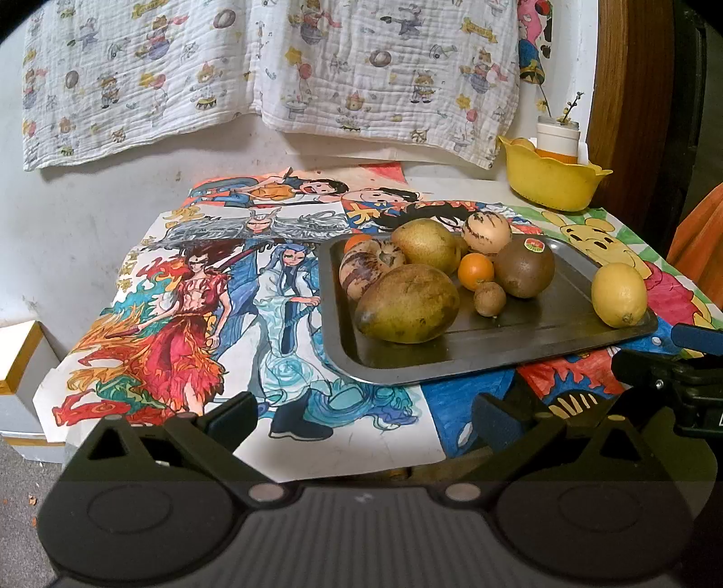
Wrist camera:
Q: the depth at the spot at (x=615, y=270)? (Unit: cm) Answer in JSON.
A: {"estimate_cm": 22.5}
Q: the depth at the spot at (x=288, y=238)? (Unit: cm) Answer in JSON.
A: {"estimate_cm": 35.3}
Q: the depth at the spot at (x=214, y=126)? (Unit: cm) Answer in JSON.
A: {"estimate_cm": 46.5}
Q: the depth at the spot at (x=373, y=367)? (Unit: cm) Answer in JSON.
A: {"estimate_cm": 21.1}
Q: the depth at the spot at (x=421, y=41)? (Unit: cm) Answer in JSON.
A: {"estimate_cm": 41.9}
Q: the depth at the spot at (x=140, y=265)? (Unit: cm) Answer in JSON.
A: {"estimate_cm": 27.6}
